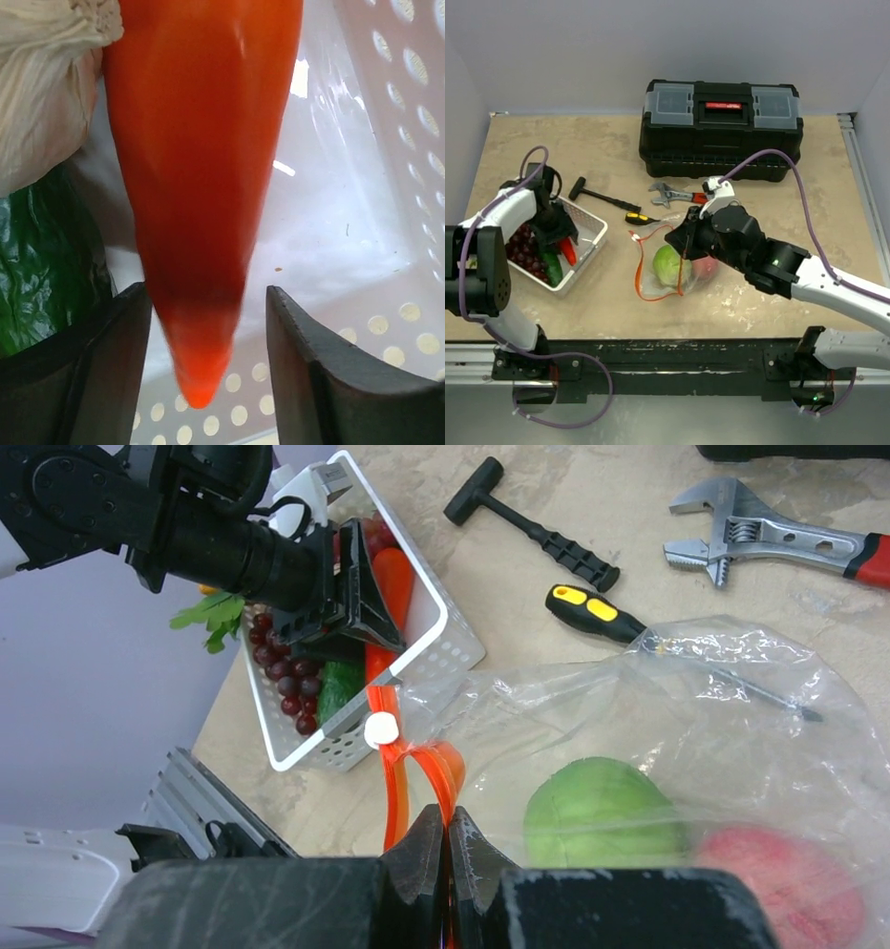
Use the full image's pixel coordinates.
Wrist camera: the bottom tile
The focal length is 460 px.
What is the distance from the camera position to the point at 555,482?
428 mm

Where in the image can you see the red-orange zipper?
(399, 782)

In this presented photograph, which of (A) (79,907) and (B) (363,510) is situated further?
(B) (363,510)

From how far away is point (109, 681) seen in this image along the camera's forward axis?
0.57 m

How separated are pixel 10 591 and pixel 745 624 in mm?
690

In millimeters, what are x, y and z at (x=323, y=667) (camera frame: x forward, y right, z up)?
(472, -135, 37)

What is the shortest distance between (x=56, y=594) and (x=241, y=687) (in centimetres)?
21.8

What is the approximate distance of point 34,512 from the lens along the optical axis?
229mm

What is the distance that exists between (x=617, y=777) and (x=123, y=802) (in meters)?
0.66

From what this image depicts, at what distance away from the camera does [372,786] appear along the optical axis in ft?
1.46

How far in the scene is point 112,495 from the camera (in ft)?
0.81

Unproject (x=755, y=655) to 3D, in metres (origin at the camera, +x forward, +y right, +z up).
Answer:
(0.288, 0.193, 0.031)

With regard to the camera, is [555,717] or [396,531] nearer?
[555,717]

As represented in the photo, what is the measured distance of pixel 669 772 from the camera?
0.29 meters

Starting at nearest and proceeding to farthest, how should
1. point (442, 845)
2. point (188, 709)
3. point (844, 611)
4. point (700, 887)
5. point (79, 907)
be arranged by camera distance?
point (700, 887) < point (442, 845) < point (844, 611) < point (79, 907) < point (188, 709)

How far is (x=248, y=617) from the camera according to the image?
48.7 cm

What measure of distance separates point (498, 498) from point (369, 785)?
316mm

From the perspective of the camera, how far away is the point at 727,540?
12.44 inches
